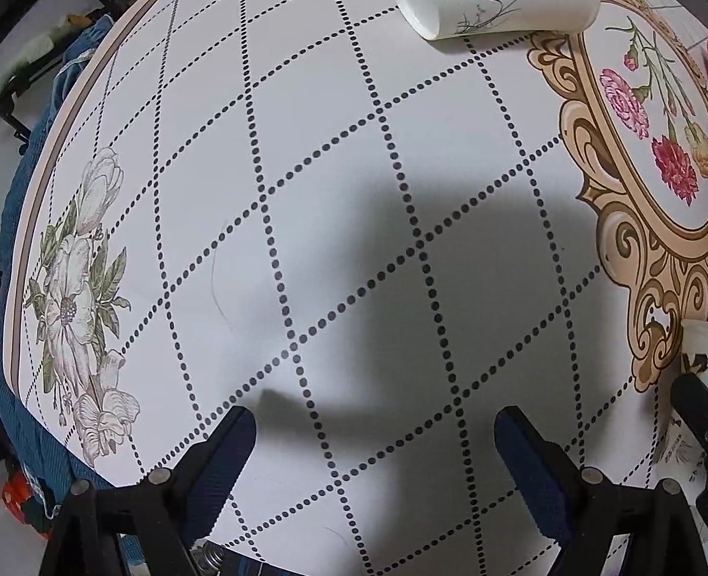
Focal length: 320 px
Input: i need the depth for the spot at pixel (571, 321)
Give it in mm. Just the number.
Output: 112
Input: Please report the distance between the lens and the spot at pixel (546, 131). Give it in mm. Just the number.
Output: 117
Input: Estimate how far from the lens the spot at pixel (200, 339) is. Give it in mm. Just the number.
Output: 126
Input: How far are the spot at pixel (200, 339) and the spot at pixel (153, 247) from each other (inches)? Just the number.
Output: 2.0
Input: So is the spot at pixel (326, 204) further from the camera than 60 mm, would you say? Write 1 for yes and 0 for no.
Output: 1
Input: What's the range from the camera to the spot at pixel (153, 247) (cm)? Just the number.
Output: 13.1
